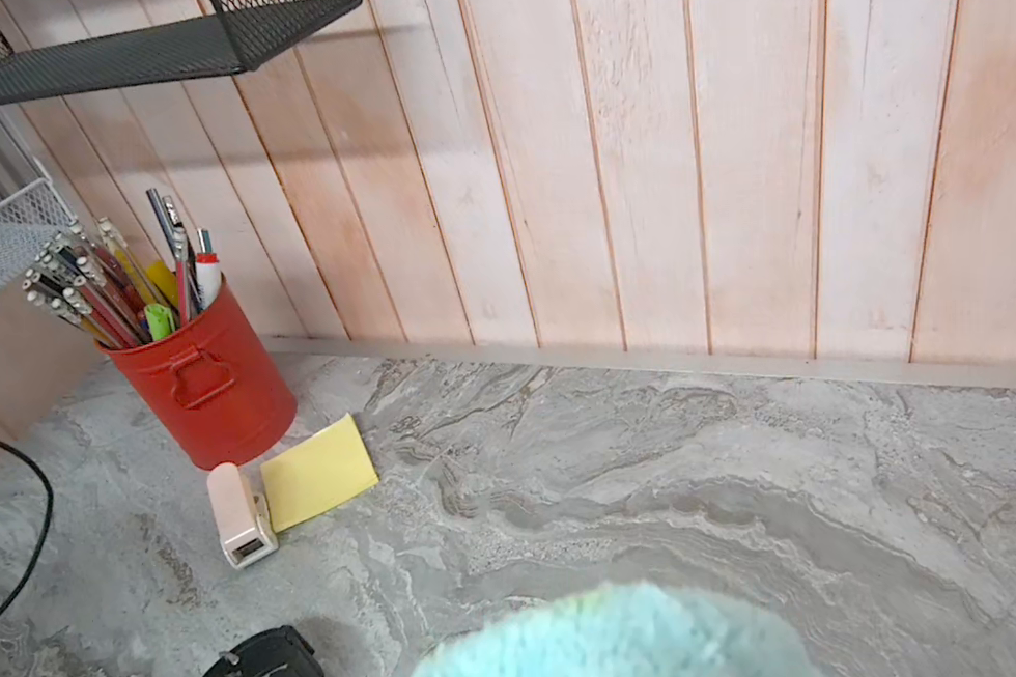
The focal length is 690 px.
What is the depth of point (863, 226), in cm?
44.7
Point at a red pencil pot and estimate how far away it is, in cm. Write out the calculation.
Position in the image: (208, 383)
Edge pixels: (176, 331), (249, 460)
Apparent size = sqrt((249 - 176)^2 + (460 - 331)^2) = 148 px
Real size ≈ 11.0 cm
Depth = focal length * real size / apparent size = 690 * 11.0 / 148 = 51.3 cm
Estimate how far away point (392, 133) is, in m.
0.523
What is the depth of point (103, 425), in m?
0.640
